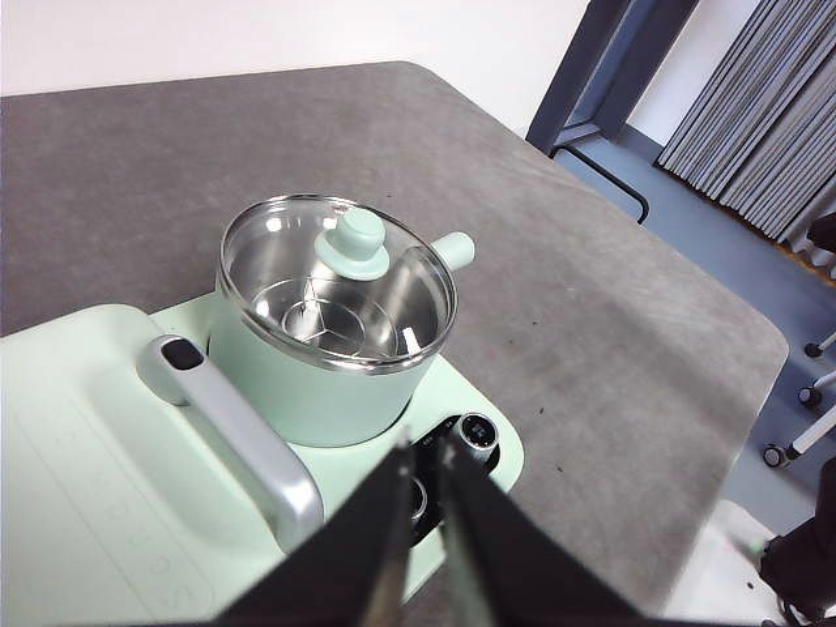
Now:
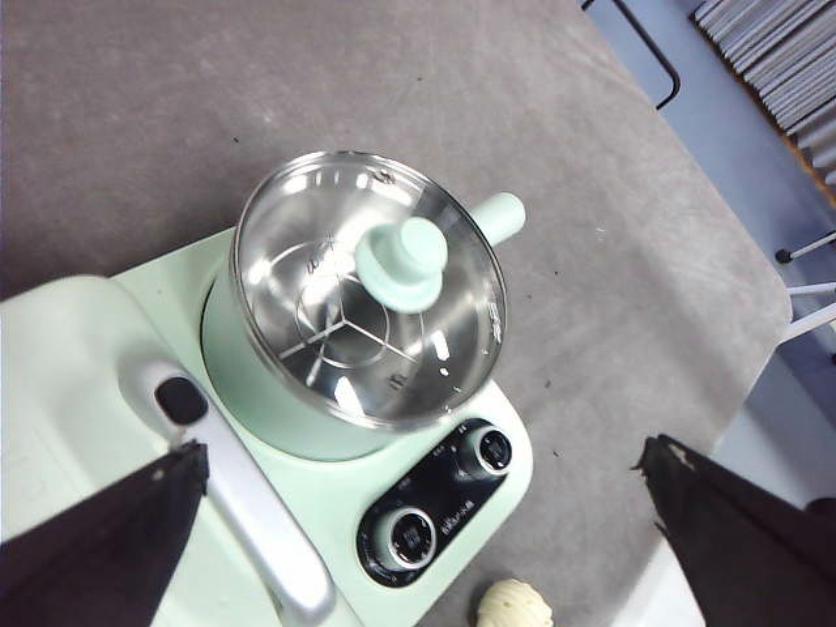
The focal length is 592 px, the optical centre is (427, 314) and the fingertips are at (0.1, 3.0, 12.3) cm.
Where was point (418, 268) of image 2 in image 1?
[363, 238]
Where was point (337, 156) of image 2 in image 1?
[295, 199]
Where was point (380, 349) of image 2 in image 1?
[359, 348]
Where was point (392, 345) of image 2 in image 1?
[368, 345]
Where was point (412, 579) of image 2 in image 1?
[414, 539]
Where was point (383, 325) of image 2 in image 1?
[357, 329]
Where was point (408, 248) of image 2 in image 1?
[351, 225]
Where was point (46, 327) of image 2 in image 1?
[80, 333]
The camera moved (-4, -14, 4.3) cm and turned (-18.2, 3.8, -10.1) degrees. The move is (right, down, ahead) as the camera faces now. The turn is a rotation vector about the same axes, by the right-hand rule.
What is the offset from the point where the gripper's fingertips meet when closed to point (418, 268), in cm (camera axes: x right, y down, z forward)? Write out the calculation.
Same point in image 1: (363, 238)
Lens distortion: small
Corrected for the turn = (363, 238) rotated by (18.2, -3.8, 10.1) degrees = (348, 15)
Shift in y = 15 − 268 = -253 px
Pixels from centre = 15 − 314 = -299 px
Depth = (focal length × move down − pixels from centre × move ahead) / shift = (592 × (-14) − (-299) × 4.3) / (-253) = (-8288 − (-1285.7)) / (-253) = -7002.3 / (-253) = 27.7 cm
Right of the camera = (x − centre x) × depth / focal length = (418 − 427) × 27.7 / 592 = -0.4 cm
Down from the camera = (y − centre y) × depth / focal length = (268 − 314) × 27.7 / 592 = -2.2 cm
Offset = (right, down, depth) − fingertips = (-0.4, -2.2, 27.7) − (0.1, 3.0, 12.3) = (-0.5, -5.2, 15.4) cm
Between the fingers? no
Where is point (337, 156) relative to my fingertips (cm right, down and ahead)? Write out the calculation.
Same point in image 1: (295, 199)
Lens distortion: small
Corrected for the turn = (295, 199) rotated by (18.2, -3.8, 10.1) degrees = (276, -50)
Shift in y = -50 − 156 = -206 px
Pixels from centre = -50 − 314 = -364 px
Depth = (focal length × move down − pixels from centre × move ahead) / shift = (592 × (-14) − (-364) × 4.3) / (-206) = (-8288 − (-1565.2)) / (-206) = -6722.8 / (-206) = 32.6 cm
Right of the camera = (x − centre x) × depth / focal length = (337 − 427) × 32.6 / 592 = -5.0 cm
Down from the camera = (y − centre y) × depth / focal length = (156 − 314) × 32.6 / 592 = -8.7 cm
Offset = (right, down, depth) − fingertips = (-5.0, -8.7, 32.6) − (0.1, 3.0, 12.3) = (-5.1, -11.7, 20.3) cm
Between the fingers? no
